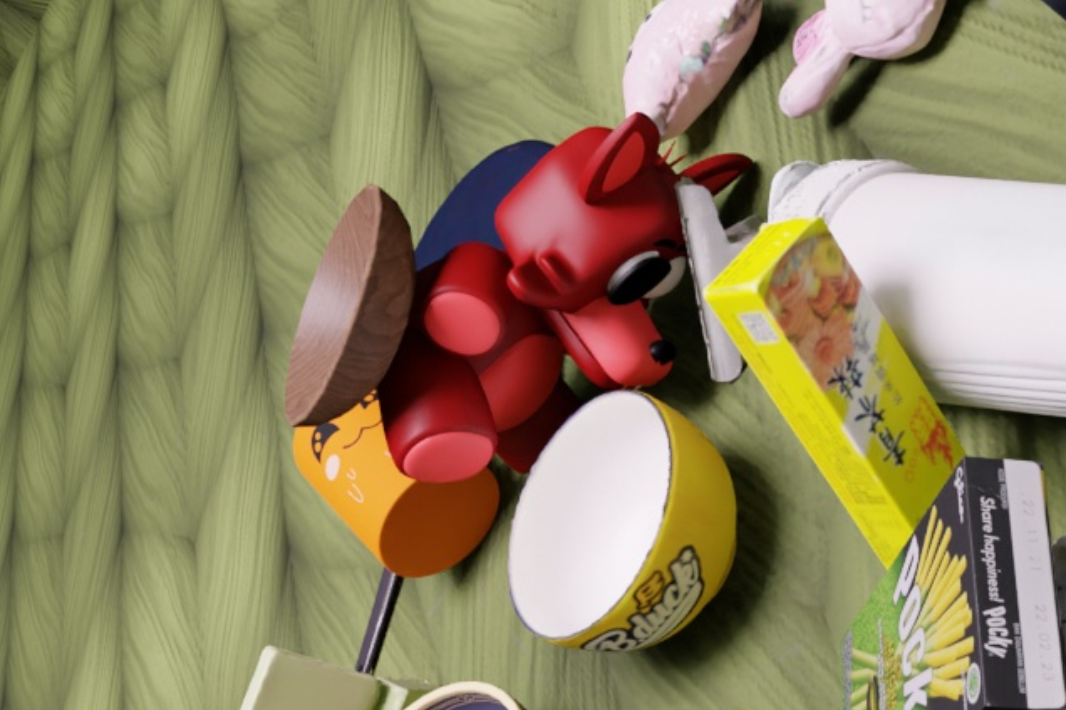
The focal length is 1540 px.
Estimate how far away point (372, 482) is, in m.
0.826
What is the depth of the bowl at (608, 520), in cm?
69.3
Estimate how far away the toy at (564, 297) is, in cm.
74.0
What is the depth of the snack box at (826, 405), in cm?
54.3
